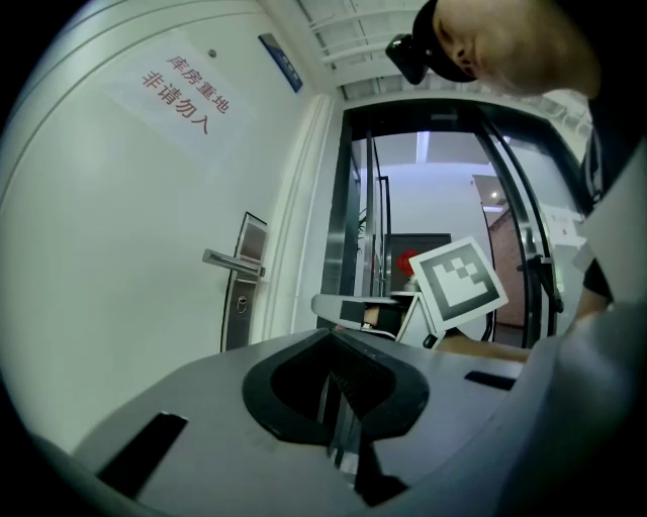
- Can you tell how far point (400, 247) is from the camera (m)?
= 3.02
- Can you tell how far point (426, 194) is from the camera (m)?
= 3.08
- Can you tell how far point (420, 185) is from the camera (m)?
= 3.18
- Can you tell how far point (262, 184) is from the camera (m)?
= 0.36
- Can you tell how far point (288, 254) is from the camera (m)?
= 0.41
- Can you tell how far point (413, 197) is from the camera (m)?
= 3.17
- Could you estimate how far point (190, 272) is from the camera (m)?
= 0.22
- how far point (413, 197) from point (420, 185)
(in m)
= 0.42
